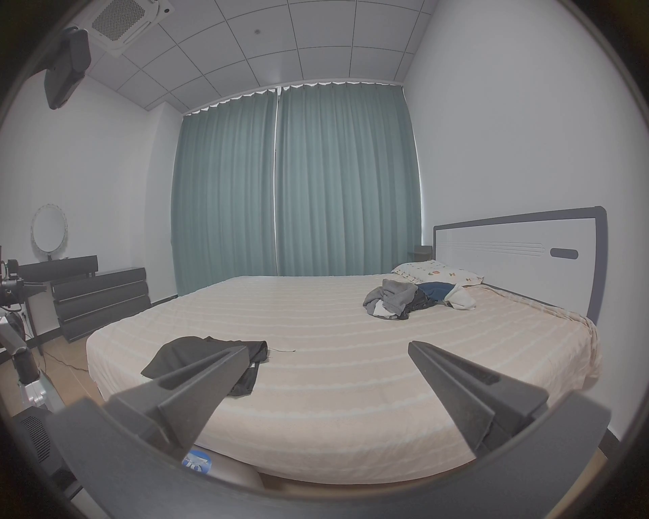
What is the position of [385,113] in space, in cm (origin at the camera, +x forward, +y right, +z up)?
(173.8, 76.3, 183.3)

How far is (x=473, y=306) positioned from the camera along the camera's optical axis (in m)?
0.643

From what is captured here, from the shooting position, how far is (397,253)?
6.372ft

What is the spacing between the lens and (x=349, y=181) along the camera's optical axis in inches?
73.09

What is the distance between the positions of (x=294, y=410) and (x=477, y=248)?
1.383 metres

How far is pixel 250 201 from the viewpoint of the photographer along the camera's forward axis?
1.933 m

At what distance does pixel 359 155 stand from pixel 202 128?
2276 millimetres

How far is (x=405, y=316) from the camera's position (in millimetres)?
647

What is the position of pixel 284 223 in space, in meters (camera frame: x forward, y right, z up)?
(1.940, -0.446, 0.413)

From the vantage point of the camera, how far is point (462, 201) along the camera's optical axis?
1.138 metres

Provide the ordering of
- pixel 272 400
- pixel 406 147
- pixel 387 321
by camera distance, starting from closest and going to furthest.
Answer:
pixel 272 400
pixel 387 321
pixel 406 147

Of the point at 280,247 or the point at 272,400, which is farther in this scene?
the point at 280,247

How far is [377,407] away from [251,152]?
8.098 feet

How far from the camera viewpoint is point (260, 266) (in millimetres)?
2002

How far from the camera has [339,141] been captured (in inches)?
71.28

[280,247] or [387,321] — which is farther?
[280,247]

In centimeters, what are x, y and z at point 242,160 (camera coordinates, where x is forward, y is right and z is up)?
(188.3, -101.5, 122.8)

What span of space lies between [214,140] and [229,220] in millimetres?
1203

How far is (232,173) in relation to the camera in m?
1.905

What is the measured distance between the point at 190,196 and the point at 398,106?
300.6 cm

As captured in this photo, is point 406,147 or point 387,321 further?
point 406,147

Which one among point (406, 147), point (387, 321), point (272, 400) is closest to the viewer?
point (272, 400)

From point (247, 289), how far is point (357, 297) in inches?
31.15
